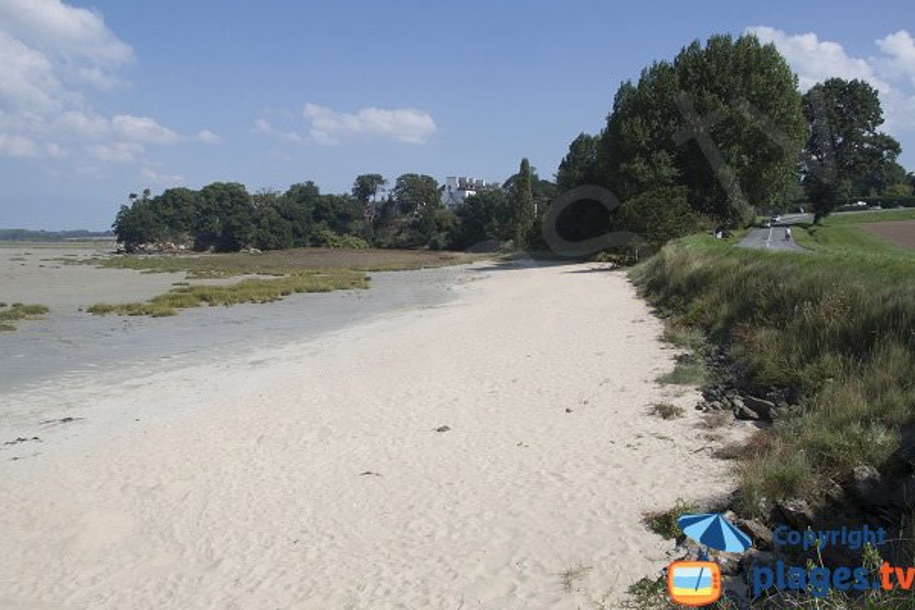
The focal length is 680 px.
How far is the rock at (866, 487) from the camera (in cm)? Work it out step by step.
Edges: (866, 465), (866, 504)
True size ≈ 32.0 cm
Size in pixels = 504 - 465 = 39 px
Distance = focal length × true size / size in pixels = 680 × 32.0 / 39 = 557.9 cm
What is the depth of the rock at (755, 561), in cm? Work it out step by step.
Edges: (740, 564), (775, 554)
True size ≈ 26.8 cm
Size in pixels = √((775 - 740)² + (564 - 554)²) = 36 px
Distance = focal length × true size / size in pixels = 680 × 26.8 / 36 = 506.2 cm
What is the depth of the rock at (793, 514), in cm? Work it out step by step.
Edges: (778, 509), (812, 510)
True size ≈ 27.7 cm
Size in pixels = √((812 - 778)² + (510 - 509)²) = 34 px
Distance = focal length × true size / size in pixels = 680 × 27.7 / 34 = 554.0 cm
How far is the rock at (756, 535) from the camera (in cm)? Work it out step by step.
Edges: (744, 518), (770, 550)
True size ≈ 31.3 cm
Size in pixels = √((770 - 744)² + (550 - 518)²) = 41 px
Distance = focal length × true size / size in pixels = 680 × 31.3 / 41 = 519.1 cm
